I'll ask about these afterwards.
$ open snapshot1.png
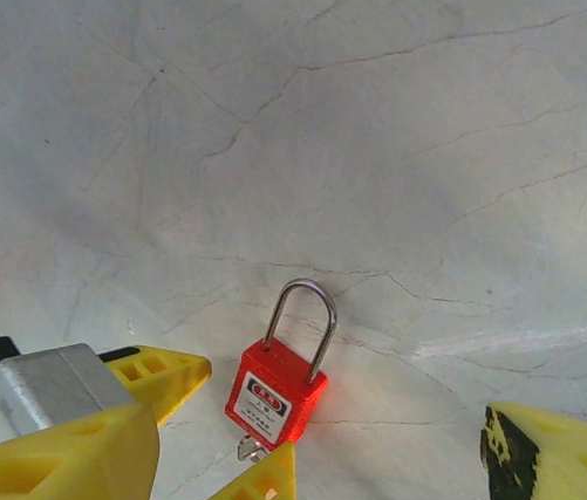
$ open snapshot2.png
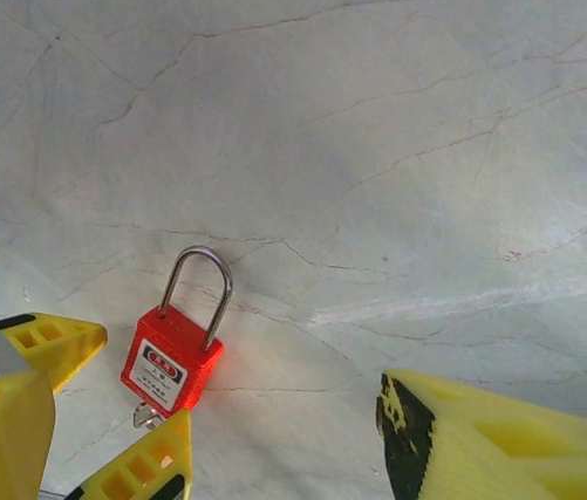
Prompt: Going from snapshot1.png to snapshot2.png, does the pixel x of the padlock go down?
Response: yes

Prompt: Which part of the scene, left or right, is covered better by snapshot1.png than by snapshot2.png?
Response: left

